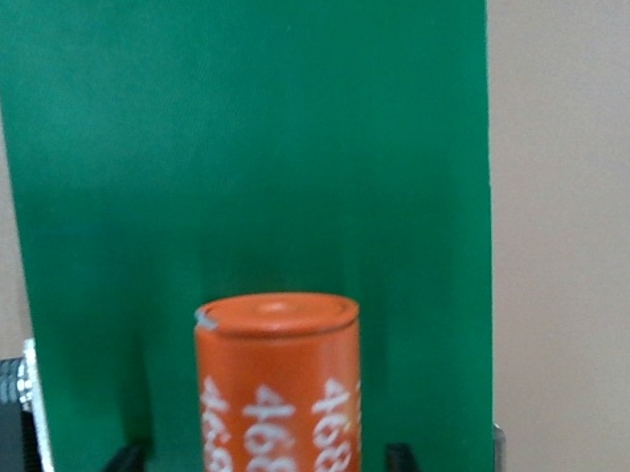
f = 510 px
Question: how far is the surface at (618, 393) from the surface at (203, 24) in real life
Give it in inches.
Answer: 11.3 in.

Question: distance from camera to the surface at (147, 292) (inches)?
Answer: 5.9 in.

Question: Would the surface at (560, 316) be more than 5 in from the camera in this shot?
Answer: Yes.

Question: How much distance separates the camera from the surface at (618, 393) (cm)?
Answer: 28.6 cm.

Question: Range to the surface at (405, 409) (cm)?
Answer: 17.4 cm.

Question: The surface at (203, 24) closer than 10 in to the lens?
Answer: Yes.

